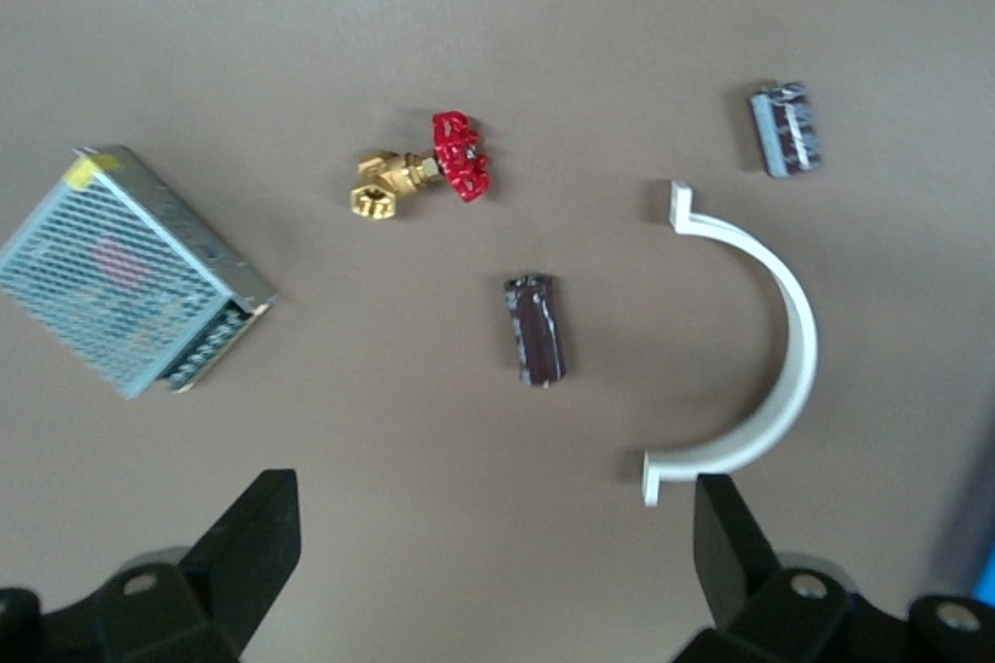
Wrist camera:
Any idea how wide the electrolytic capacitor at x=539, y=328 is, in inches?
1.0 inches
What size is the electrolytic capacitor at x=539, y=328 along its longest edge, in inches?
2.7 inches
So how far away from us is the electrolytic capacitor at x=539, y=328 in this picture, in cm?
40.0 centimeters
